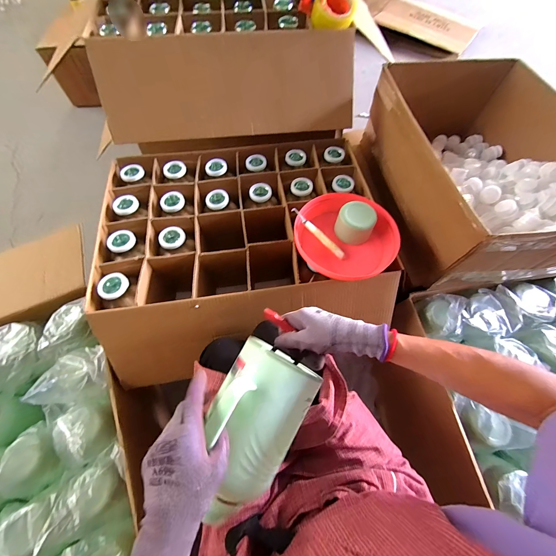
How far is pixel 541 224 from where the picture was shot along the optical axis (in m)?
0.598

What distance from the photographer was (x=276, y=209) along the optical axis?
0.673 m

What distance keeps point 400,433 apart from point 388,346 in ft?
2.013

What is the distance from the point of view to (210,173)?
0.722m

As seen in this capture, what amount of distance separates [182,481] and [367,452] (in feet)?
1.060

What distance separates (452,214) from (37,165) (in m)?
1.714

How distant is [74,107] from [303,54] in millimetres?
1323

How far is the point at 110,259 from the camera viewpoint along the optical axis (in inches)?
24.11

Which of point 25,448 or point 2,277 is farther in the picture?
point 2,277

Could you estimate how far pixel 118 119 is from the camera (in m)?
0.694

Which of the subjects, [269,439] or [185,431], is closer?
[185,431]

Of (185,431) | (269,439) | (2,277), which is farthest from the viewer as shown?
(2,277)

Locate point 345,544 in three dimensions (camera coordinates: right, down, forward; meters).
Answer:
(0.068, 0.266, 0.261)

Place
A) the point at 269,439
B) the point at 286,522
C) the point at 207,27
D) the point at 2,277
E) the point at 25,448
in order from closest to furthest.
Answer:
the point at 269,439 < the point at 286,522 < the point at 25,448 < the point at 207,27 < the point at 2,277

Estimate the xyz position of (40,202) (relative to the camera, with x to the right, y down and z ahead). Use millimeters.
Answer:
(-1100, -348, 1232)

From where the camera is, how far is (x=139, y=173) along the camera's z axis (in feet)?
2.345

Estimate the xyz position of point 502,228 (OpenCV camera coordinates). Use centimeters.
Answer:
(54.3, -12.0, 62.7)

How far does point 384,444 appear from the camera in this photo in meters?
0.474

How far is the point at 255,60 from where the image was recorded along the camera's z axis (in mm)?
698

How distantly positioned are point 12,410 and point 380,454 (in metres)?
0.818

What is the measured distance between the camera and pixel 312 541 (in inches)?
11.23

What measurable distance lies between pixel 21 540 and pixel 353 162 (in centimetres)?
107.7
